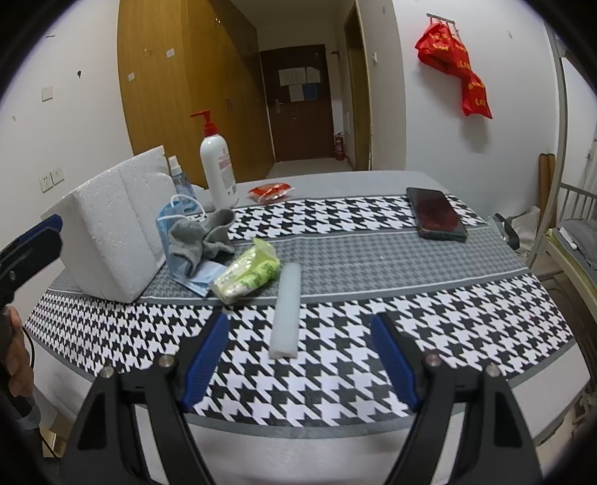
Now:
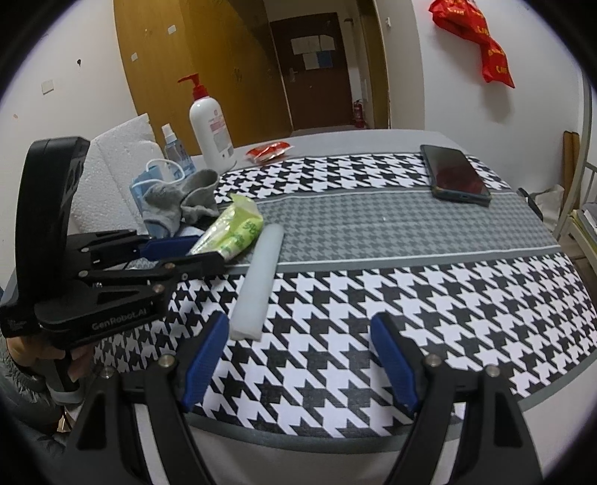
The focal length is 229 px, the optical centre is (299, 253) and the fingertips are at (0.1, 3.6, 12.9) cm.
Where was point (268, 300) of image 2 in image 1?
[298, 326]
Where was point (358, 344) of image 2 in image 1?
[374, 354]
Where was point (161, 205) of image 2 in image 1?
[185, 240]
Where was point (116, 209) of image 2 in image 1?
[134, 237]
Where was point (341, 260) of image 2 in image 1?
[352, 292]
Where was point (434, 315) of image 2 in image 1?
[426, 329]
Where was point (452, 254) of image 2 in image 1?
[436, 284]
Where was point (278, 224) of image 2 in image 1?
[294, 262]
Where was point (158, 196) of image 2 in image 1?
[184, 231]
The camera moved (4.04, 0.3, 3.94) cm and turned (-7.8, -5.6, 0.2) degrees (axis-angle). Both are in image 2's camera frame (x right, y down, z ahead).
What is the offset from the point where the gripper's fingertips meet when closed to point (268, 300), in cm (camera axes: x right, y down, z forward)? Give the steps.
Match in image 1: (298, 326)
Lens distortion: small
With the camera's turn undone = (298, 326) rotated by (7.8, 5.6, -0.2) degrees = (320, 293)
Disparity in x = 320 - 268 = 52 px
Pixels from centre = 320 - 299 = 21 px
Depth = (focal length * move right - pixels from centre * move ahead) / disparity = (229 * 4.04 - 21 * 3.94) / 52 = (925.16 - 82.74) / 52 = 842.42 / 52 = 16.2 cm
Right of the camera = (x - centre x) * depth / focal length = (268 - 299) * 16.2 / 229 = -2.2 cm
Down from the camera = (y - centre y) * depth / focal length = (300 - 253) * 16.2 / 229 = 3.3 cm
From the fingertips = (right, down, depth) - fingertips = (-2.2, 3.3, 16.2) - (0.1, 3.6, 12.9) = (-2.3, -0.3, 3.3) cm
If I closed now, would that point be between the fingertips? no
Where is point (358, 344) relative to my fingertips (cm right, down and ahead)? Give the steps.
Match in image 1: (374, 354)
Lens distortion: too large to triangulate
Depth by eye ~ 12.6 cm
Right of the camera ~ 3.5 cm
Down from the camera ~ 5.4 cm
From the fingertips = (right, down, depth) - fingertips = (3.5, 5.4, 12.6) - (0.1, 3.6, 12.9) = (3.4, 1.8, -0.3) cm
If I closed now, would that point be between the fingertips? maybe
